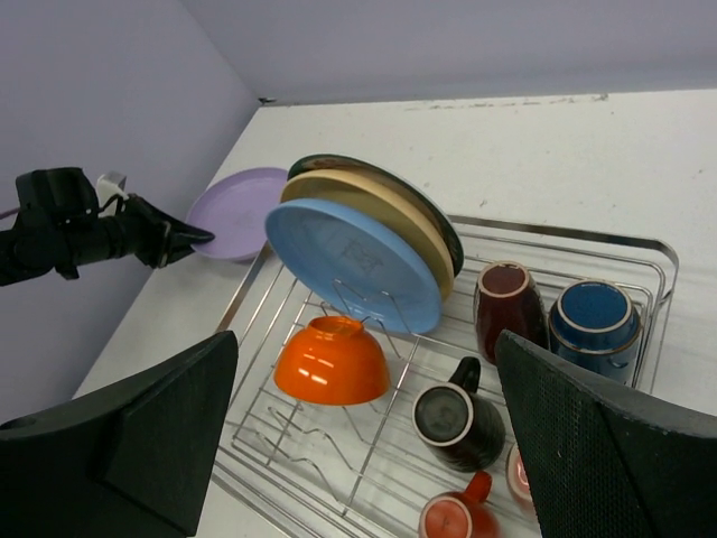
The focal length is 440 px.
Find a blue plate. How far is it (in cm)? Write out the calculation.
Location: (342, 252)
Endpoints: (278, 206), (437, 323)
Apparent span = √((437 - 278)² + (323 - 206)²) = 197 px
Physical span ≈ 18.2 cm
Distance from the camera = focal length × physical span / apparent span = 440 × 18.2 / 197 = 40.6 cm
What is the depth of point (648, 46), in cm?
50.8
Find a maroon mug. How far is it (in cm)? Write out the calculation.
Location: (506, 302)
Endpoints: (476, 316), (542, 303)
Apparent span = √((542 - 476)² + (316 - 303)²) = 67 px
Physical span ≈ 5.4 cm
Distance from the camera = focal length × physical span / apparent span = 440 × 5.4 / 67 = 35.5 cm
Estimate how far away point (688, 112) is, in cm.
47.8
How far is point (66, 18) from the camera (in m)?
0.656
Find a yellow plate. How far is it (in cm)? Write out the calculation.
Location: (356, 189)
Endpoints: (303, 173), (452, 263)
Apparent span = √((452 - 303)² + (263 - 173)²) = 174 px
Physical span ≈ 15.3 cm
Distance from the camera = focal length × physical span / apparent span = 440 × 15.3 / 174 = 38.7 cm
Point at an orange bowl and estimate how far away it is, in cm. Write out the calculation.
Location: (332, 363)
Endpoints: (278, 360), (385, 360)
Apparent span = 385 - 278 = 107 px
Physical span ≈ 10.2 cm
Distance from the camera = focal length × physical span / apparent span = 440 × 10.2 / 107 = 41.9 cm
